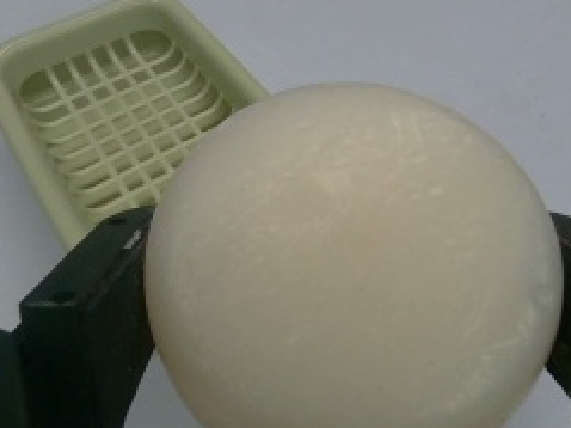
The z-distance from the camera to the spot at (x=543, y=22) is 10.2 in.
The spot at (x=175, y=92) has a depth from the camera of 8.3 in.
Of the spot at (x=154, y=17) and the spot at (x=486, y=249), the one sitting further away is the spot at (x=154, y=17).
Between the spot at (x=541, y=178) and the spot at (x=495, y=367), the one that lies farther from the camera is the spot at (x=541, y=178).
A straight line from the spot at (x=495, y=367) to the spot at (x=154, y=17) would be 7.9 in long.
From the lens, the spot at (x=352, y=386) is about 2.6 in away.
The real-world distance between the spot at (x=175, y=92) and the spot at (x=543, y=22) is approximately 7.4 in.
